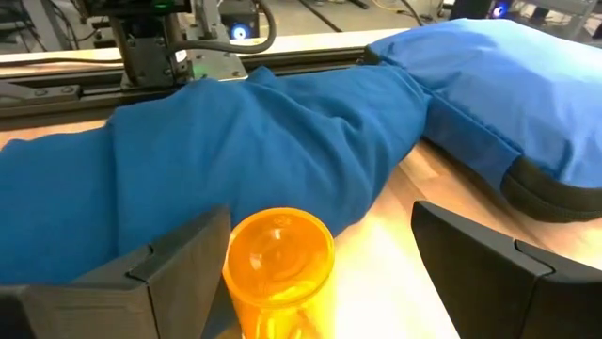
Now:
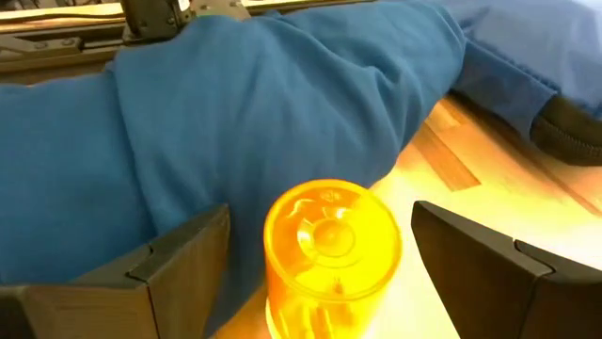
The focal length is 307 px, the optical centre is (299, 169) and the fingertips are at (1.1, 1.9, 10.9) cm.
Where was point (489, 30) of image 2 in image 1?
[462, 92]
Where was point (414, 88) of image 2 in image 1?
[380, 135]
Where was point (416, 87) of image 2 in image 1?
[382, 133]
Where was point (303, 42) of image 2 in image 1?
[277, 99]
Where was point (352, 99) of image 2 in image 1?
[319, 142]
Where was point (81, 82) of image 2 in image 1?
[82, 136]
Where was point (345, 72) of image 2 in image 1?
[313, 121]
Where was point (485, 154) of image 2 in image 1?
[460, 203]
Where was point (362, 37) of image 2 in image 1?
[329, 94]
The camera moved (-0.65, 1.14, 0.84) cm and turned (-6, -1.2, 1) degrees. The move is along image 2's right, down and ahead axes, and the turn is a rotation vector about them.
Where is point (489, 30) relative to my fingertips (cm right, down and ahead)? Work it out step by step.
In image 1: (462, 92)
Lens distortion: small
With the camera's turn undone = (462, 92) rotated by (6, 1.2, -1) degrees = (474, 53)
Disparity in y = 53 - 30 = 23 px
Pixels from centre = 53 - 169 = -116 px
Depth = (focal length * move down - pixels from centre * move ahead) / disparity = (307 * 1.14 - (-116) * 0.84) / 23 = (349.98 - (-97.44)) / 23 = 447.42 / 23 = 19.5 cm
Right of the camera: about 12.3 cm
Down from the camera: about -8.9 cm
Offset = (right, down, depth) - fingertips = (12.3, -8.9, 19.5) - (1.1, 1.9, 10.9) = (11.2, -10.8, 8.6) cm
Between the fingers? no
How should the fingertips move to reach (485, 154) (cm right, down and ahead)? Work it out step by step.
In image 1: (460, 203)
Lens distortion: small
With the camera's turn undone = (460, 203) rotated by (6, 1.2, -1) degrees = (468, 168)
Disparity in x = 468 - 485 = -17 px
Pixels from centre = 468 - 299 = 169 px
Depth = (focal length * move right - pixels from centre * move ahead) / disparity = (307 * (-0.65) - 169 * 0.84) / (-17) = (-199.55 - 141.96) / (-17) = -341.51 / (-17) = 20.1 cm
Right of the camera = (x - centre x) * depth / focal length = (485 - 299) * 20.1 / 307 = 12.2 cm
Down from the camera = (y - centre y) * depth / focal length = (154 - 169) * 20.1 / 307 = -1.0 cm
Offset = (right, down, depth) - fingertips = (12.2, -1.0, 20.1) - (1.1, 1.9, 10.9) = (11.1, -2.9, 9.2) cm
Between the fingers? no
